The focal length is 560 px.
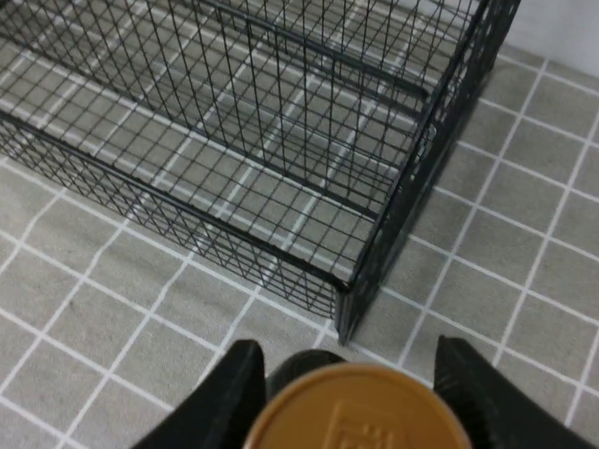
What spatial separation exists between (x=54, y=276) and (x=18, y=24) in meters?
0.217

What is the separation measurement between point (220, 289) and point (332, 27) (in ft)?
0.729

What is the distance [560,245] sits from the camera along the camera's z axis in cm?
35.6

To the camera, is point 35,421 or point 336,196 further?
point 336,196

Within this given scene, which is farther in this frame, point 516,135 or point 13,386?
point 516,135

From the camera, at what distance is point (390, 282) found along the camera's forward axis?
34.9cm

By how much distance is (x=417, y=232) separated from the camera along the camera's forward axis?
363 millimetres

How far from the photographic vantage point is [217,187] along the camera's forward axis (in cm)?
38.2

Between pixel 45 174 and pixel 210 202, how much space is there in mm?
112

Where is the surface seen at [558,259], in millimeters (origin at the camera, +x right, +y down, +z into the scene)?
(165, 22, 352)

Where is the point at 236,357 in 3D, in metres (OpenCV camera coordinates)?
(-0.012, 0.025, 0.106)

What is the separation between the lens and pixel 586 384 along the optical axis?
32.0cm

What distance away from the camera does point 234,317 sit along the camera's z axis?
34.3 centimetres

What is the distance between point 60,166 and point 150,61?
0.341 feet

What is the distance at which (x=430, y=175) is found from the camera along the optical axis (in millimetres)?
371

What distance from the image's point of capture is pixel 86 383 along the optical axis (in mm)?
330

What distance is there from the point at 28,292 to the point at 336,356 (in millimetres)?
193

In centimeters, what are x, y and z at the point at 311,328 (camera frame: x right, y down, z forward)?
(0.7, 6.2, 33.8)

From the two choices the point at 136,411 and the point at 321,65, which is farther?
the point at 321,65

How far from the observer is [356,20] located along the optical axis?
1.440 ft

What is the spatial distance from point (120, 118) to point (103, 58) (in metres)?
0.057
